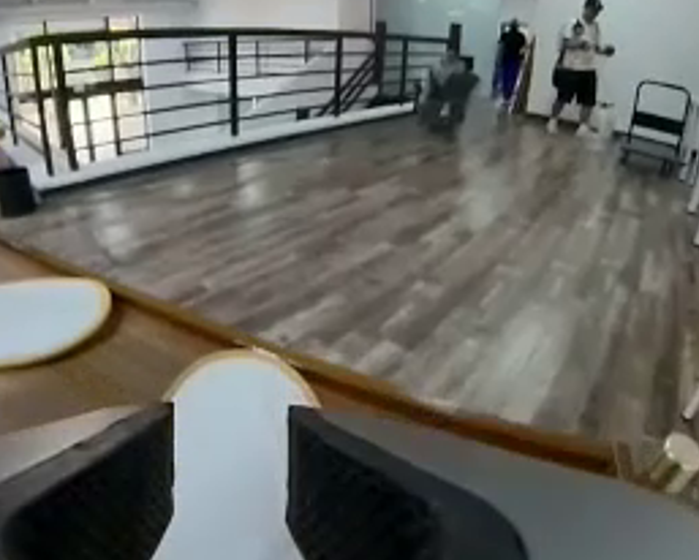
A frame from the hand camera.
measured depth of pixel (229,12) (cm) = 565
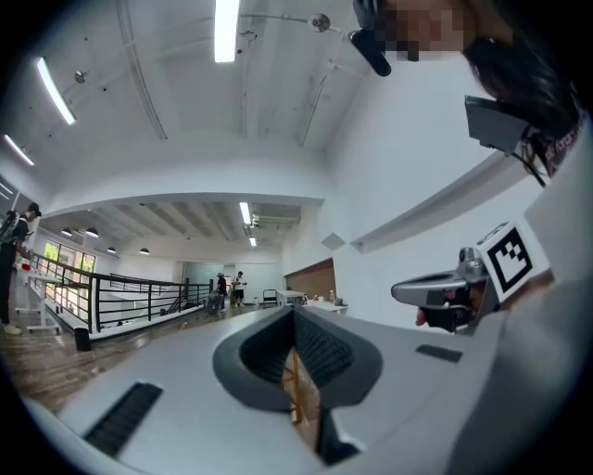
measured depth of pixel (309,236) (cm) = 318
